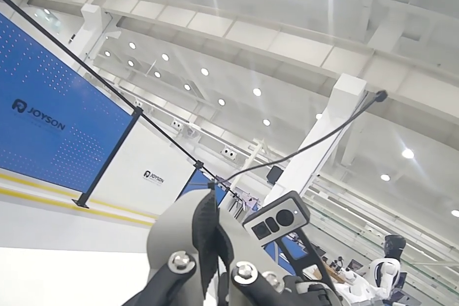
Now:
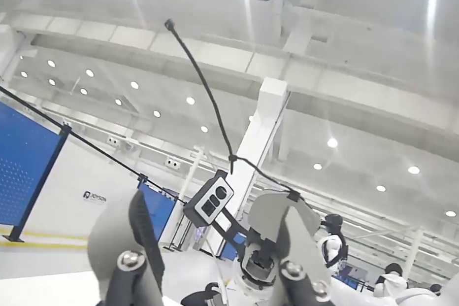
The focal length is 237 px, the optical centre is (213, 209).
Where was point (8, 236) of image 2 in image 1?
[76, 201]
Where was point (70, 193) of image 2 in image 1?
[133, 170]
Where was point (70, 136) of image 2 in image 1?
[140, 117]
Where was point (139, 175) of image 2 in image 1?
[196, 161]
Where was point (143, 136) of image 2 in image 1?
[205, 123]
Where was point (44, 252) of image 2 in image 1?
[102, 220]
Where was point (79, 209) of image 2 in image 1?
[138, 185]
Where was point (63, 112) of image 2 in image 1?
[137, 92]
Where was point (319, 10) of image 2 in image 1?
[414, 6]
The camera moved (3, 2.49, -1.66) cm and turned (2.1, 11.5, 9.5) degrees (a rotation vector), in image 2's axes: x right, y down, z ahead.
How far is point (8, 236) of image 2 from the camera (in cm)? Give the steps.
Match in image 1: (76, 201)
Lens distortion: too large to triangulate
Estimated depth ~ 206.9 cm
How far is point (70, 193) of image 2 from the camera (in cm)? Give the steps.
Match in image 1: (133, 170)
Lens distortion: small
Without the rotation = (133, 170) rotated by (-2.1, -11.5, -9.5) degrees = (71, 195)
Disparity in y = 195 - 193 = 2 px, too small to triangulate
Estimated depth ~ 253.9 cm
